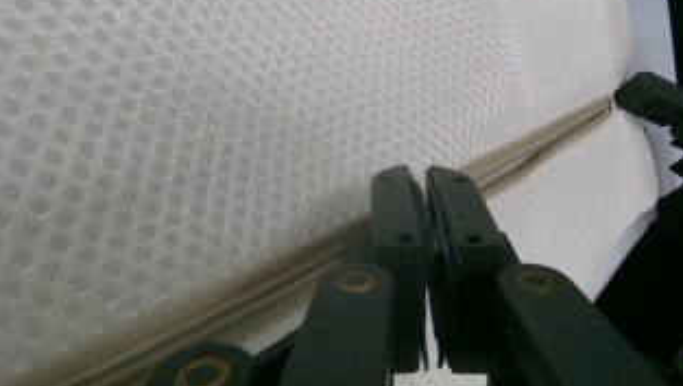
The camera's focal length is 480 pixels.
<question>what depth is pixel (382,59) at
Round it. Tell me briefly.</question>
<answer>Approximately 0.15 meters.</answer>
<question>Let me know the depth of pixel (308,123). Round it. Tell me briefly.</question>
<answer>Estimated at 0.12 meters.</answer>
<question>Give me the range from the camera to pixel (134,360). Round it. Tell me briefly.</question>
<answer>It's roughly 0.08 meters from the lens.</answer>
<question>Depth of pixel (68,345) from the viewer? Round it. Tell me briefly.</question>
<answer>0.08 meters or so.</answer>
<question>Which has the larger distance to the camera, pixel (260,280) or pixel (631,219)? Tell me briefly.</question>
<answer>Pixel (631,219) is further.</answer>
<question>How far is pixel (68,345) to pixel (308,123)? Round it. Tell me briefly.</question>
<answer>roughly 0.07 meters</answer>
